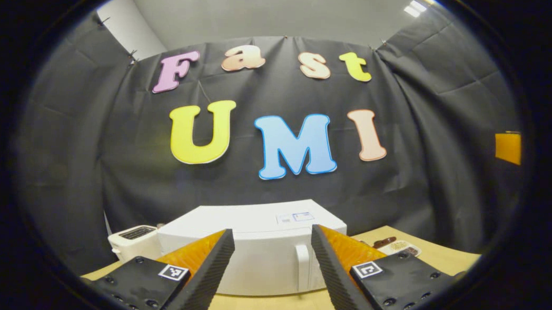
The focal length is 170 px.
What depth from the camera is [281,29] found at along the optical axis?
180.3 cm

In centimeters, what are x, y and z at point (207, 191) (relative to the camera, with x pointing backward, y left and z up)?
(-67.5, 29.6, -18.1)

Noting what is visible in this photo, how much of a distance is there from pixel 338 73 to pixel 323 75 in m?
0.121

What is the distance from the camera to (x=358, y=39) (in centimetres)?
170.7

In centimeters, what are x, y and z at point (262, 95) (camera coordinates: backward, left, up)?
(-79.2, 6.6, 33.8)

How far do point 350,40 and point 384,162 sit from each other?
2.305 meters

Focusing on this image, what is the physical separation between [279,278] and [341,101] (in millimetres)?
901

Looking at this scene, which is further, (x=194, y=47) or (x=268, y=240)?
(x=194, y=47)

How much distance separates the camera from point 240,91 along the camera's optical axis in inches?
31.14

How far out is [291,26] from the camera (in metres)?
1.734

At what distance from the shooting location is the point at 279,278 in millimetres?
277

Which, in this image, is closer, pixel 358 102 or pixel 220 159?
pixel 220 159

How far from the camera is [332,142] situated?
2.516 feet

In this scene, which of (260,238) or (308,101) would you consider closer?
(260,238)

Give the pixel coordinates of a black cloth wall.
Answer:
(65, 145)

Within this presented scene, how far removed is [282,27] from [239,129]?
7.274ft

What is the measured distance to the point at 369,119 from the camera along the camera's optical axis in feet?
2.646

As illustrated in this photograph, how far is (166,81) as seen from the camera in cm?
78.4
